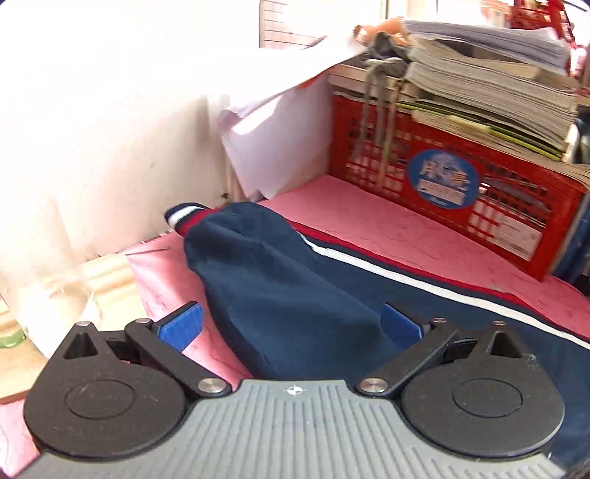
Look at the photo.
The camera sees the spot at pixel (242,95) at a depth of 26.0 centimeters.
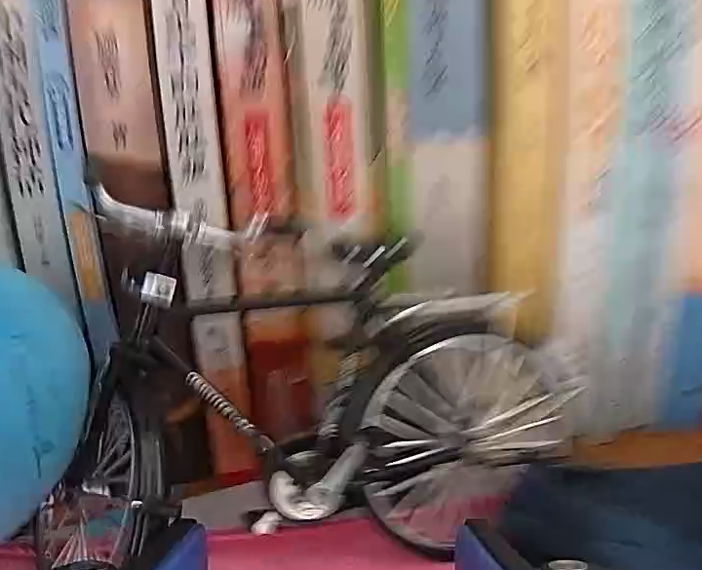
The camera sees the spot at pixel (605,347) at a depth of 24.8 centimeters.
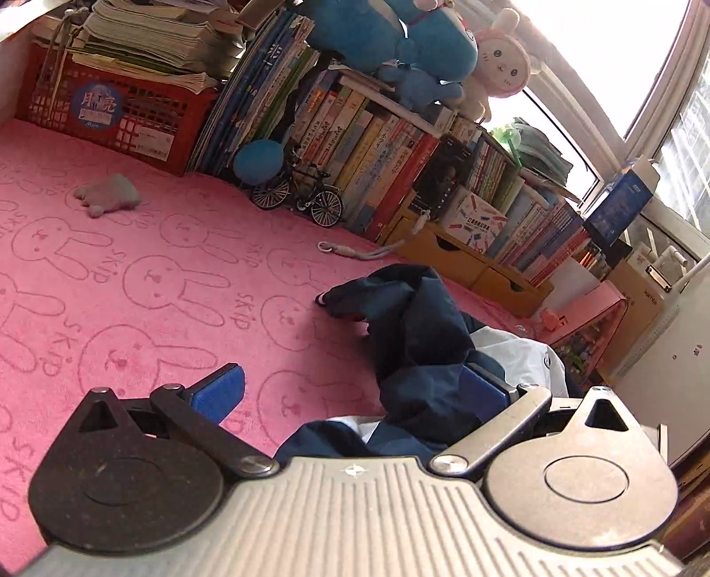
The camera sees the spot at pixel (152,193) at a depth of 34.3 centimeters.
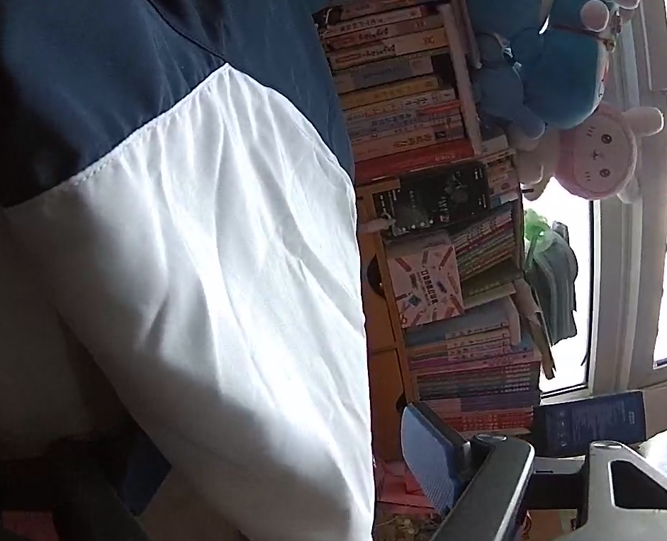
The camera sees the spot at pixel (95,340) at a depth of 8.4 centimeters.
